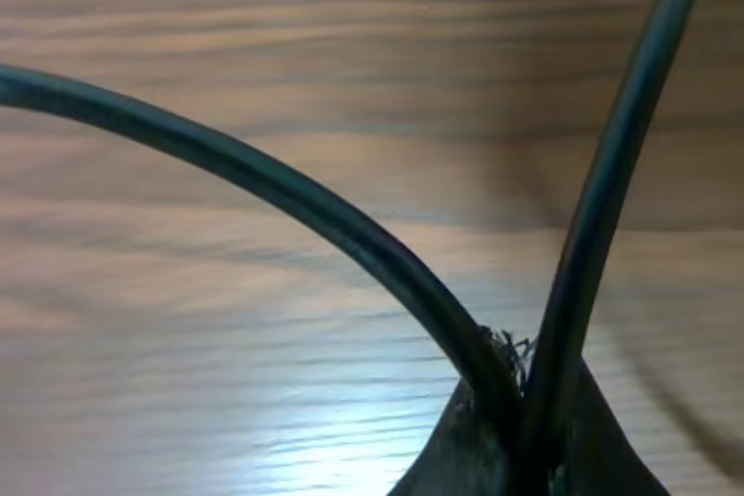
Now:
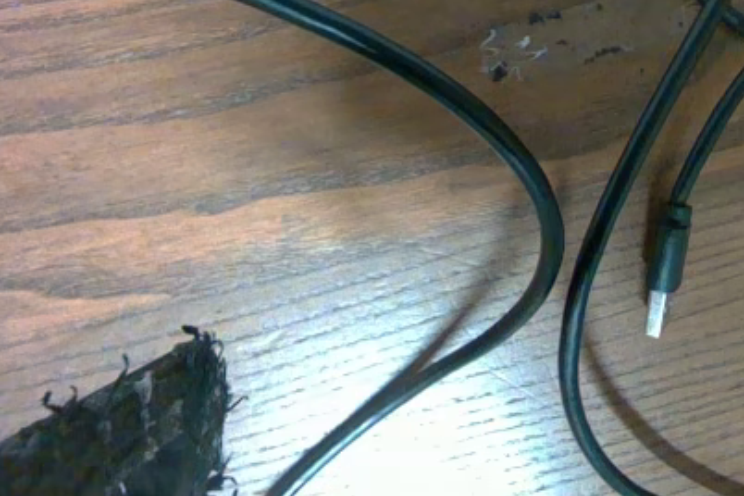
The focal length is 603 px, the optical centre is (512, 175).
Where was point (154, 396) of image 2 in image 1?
on the gripper
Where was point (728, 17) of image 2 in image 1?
out of view
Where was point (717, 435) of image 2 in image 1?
out of view
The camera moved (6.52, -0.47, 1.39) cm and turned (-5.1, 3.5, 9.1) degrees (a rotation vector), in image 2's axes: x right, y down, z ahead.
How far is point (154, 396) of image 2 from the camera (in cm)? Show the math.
In image 1: it moves with the camera, so can't triangulate
Depth ≈ 8.0 cm
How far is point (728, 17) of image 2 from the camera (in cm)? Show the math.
In image 1: out of view, so can't triangulate
Depth ≈ 16.3 cm
